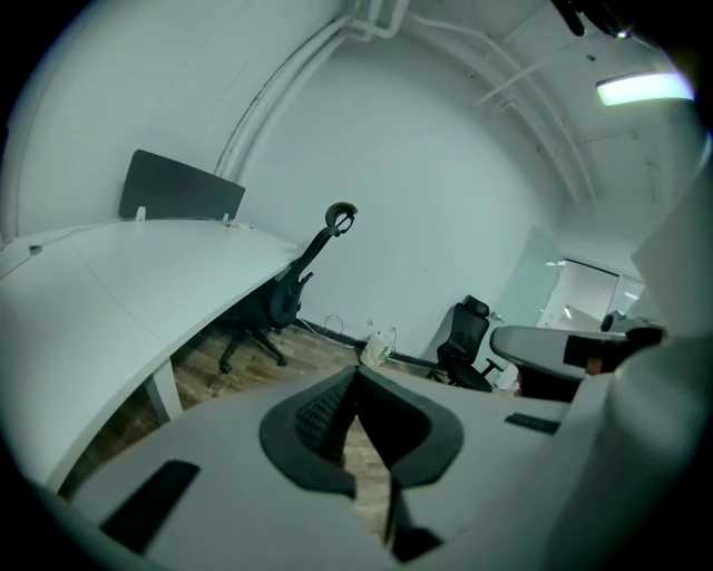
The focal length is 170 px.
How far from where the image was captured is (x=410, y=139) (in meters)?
1.146

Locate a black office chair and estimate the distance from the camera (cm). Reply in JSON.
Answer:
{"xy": [285, 300], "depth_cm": 90.9}

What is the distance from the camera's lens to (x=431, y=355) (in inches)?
75.53

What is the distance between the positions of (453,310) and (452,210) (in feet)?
3.432

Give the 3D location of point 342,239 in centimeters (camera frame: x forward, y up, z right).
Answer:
(136.7, 37.6, -10.3)

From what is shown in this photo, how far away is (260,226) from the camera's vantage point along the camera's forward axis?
3.980 feet

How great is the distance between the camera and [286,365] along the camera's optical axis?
3.670ft

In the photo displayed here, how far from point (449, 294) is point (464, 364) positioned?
29.14 inches

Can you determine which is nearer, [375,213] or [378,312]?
[375,213]

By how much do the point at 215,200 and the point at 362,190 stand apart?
3.389 feet

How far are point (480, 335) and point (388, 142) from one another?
214.9 centimetres

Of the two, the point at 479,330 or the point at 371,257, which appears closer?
the point at 371,257

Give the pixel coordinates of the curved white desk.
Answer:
[133, 290]

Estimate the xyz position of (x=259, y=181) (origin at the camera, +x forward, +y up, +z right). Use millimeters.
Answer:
(1075, 795, -738)

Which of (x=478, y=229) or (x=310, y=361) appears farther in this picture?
(x=478, y=229)

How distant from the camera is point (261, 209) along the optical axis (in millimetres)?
1164

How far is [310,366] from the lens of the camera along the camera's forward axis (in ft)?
4.000

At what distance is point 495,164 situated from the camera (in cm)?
126.2

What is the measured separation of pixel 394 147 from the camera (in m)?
1.159
